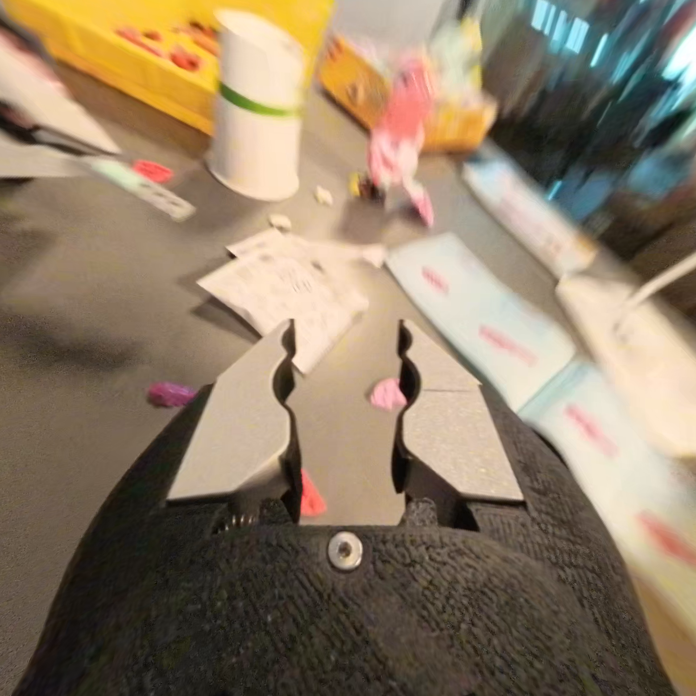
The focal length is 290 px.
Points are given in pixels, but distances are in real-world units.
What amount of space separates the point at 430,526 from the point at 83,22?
1.486 feet

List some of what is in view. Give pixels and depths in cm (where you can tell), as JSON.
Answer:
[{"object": "grey table", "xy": [339, 433], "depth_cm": 19.4}, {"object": "yellow tray", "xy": [132, 64], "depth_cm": 26.9}, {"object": "green band", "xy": [260, 105]}, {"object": "white paper sheet", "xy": [286, 290], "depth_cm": 23.1}]

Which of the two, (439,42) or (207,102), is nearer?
(439,42)

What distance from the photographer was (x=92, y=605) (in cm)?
4.7

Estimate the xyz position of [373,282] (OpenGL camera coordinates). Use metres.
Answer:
(0.024, 0.063, -0.280)

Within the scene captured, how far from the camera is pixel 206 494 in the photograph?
0.206ft

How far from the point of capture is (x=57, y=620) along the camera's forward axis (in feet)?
0.15

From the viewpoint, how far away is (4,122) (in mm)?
164

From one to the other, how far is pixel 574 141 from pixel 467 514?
4.20 m

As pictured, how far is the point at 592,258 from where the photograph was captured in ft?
1.53

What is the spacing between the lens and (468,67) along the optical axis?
10.00 inches

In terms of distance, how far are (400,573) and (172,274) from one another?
0.779 feet

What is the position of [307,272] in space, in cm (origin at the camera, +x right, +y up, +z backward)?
(-3.4, 6.4, -24.8)

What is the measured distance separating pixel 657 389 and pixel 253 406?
0.44 metres

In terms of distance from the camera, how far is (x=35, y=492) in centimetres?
13.6

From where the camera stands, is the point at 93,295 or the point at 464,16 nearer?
the point at 93,295

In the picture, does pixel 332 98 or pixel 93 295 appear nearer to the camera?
pixel 93 295

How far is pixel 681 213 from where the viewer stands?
207.3 cm
